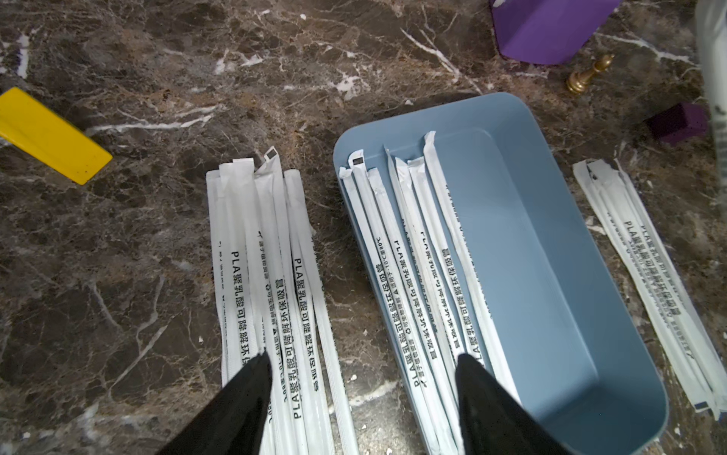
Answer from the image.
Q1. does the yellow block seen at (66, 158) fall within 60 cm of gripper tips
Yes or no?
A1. yes

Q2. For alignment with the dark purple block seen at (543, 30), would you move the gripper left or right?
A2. right

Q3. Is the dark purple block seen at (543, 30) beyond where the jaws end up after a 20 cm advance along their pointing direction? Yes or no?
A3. yes

